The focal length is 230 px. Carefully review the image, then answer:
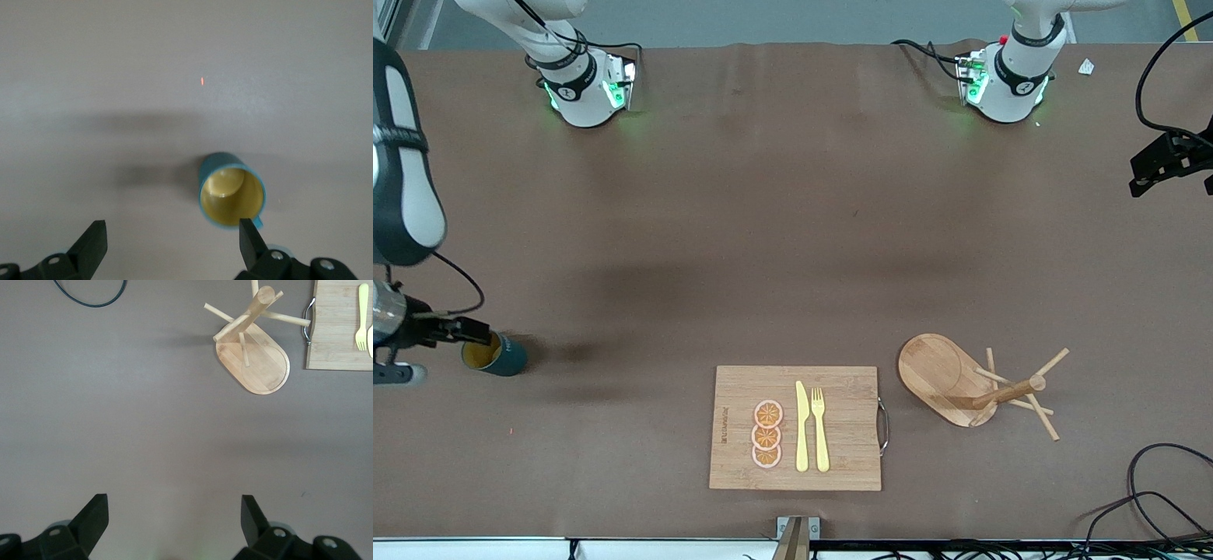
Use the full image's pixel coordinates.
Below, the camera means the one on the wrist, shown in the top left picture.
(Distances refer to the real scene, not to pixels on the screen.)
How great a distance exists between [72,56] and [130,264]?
1.185ft

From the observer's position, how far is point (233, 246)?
0.385 metres

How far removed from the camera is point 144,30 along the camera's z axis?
341 millimetres

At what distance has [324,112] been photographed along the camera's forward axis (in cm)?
35.2

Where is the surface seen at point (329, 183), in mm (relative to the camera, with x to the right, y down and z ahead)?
(231, 70, 367)

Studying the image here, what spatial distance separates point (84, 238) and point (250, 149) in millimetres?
288

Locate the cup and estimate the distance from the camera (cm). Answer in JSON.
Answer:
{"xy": [231, 195], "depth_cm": 36.8}

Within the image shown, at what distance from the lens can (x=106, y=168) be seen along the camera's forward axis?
371mm

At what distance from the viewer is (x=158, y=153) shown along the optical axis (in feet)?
1.200

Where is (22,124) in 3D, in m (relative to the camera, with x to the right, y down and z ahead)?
(-0.270, -0.028, 0.364)

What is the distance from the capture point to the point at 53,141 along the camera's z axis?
1.203 feet

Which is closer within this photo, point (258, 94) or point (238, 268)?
point (258, 94)

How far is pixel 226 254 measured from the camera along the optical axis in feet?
1.270

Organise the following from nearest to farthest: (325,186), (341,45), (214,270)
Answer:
(341,45)
(325,186)
(214,270)

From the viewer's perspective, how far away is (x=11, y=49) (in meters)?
0.348

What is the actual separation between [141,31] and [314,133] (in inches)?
12.32

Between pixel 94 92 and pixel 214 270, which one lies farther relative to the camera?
pixel 214 270

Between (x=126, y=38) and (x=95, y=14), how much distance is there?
58 millimetres
